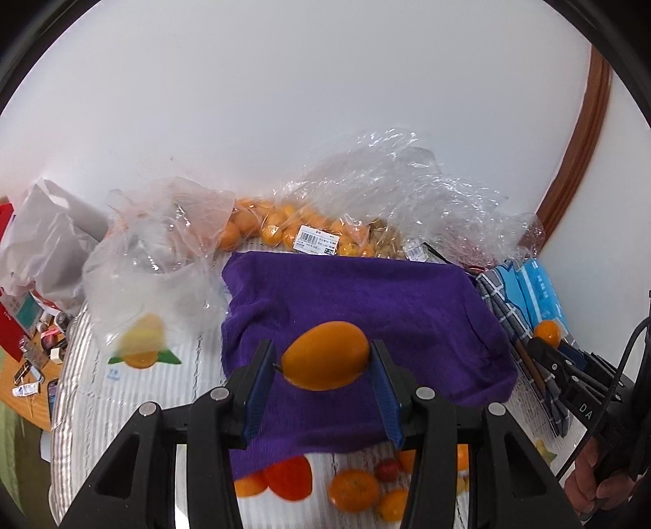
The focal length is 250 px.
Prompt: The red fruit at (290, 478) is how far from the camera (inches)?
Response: 6.5in.

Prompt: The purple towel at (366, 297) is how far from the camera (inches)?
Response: 12.7in.

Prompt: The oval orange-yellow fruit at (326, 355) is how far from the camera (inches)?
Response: 4.2in.

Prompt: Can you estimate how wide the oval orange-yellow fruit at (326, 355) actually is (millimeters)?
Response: 42mm.

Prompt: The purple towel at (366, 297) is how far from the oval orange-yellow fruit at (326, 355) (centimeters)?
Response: 22.5cm.

